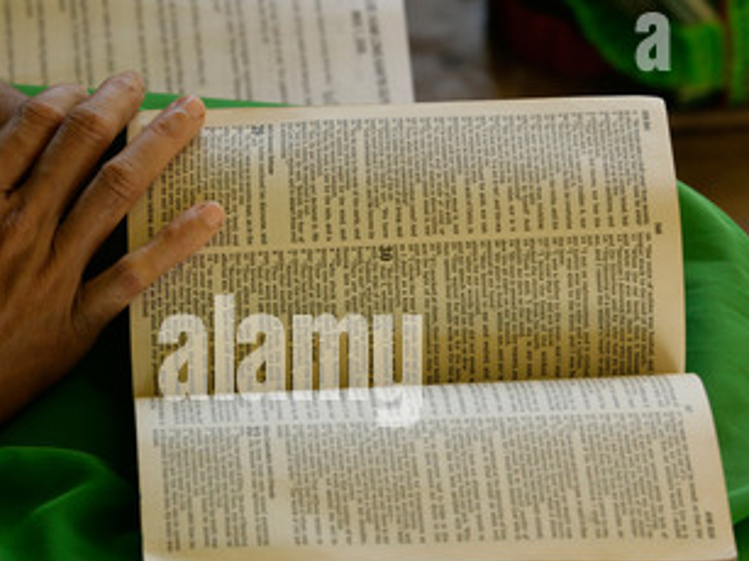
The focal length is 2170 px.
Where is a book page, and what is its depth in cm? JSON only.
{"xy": [435, 479], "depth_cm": 76.0}
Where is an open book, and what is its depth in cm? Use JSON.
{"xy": [428, 410], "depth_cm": 78.1}
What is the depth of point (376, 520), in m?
0.753
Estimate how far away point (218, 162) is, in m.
0.834
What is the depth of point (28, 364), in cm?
82.1
